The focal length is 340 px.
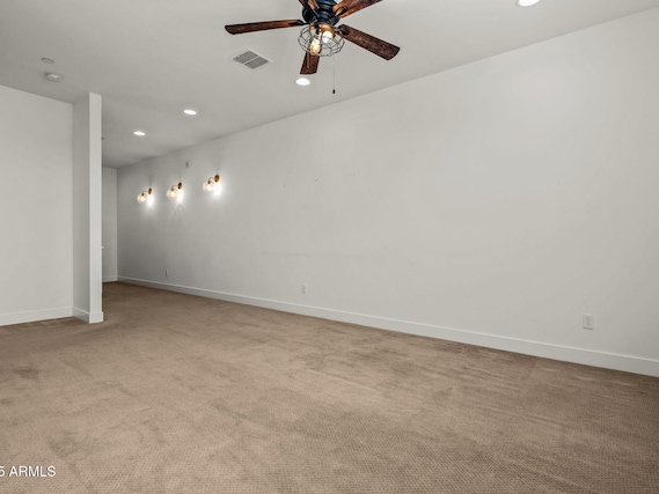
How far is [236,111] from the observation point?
5153 millimetres

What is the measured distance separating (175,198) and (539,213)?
21.9ft

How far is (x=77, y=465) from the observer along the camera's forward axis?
1659 millimetres

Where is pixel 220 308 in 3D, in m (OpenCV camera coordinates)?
(-1.71, 0.97, 5.52)

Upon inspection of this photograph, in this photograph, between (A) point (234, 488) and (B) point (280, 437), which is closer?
(A) point (234, 488)

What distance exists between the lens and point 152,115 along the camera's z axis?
17.5 feet

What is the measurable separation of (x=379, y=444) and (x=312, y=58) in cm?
285

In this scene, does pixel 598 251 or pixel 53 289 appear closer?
pixel 598 251

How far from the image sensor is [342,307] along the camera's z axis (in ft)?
15.3

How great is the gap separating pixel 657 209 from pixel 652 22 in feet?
5.01

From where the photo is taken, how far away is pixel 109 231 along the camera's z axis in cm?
895

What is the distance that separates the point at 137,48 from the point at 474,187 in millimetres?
3692

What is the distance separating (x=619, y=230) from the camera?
281cm

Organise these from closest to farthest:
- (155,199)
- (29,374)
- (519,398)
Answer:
(519,398)
(29,374)
(155,199)

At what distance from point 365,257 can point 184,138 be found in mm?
4335

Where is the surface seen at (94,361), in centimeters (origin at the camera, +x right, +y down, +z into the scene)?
(-206, 101, 310)

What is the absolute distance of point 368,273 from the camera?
4.39 metres

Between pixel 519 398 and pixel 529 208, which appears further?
pixel 529 208

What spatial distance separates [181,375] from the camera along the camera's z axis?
277 cm

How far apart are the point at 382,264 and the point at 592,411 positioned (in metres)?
2.49

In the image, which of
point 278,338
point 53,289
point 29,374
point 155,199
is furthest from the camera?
point 155,199

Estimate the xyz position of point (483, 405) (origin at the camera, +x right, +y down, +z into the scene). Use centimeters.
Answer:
(102, 105, 224)

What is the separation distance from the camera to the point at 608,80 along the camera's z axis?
2.85 metres
